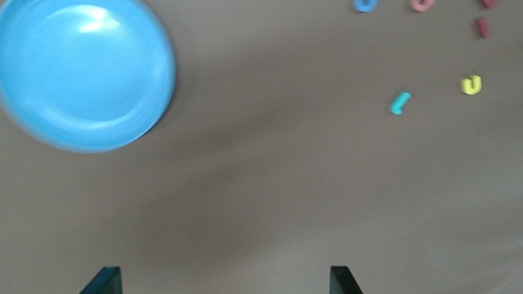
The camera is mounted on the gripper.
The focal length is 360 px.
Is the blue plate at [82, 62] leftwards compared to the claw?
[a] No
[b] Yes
[b] Yes
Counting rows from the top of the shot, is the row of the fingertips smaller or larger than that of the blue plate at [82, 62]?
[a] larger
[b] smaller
[a] larger
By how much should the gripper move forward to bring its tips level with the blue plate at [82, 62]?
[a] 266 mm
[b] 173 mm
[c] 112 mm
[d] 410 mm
[a] 266 mm
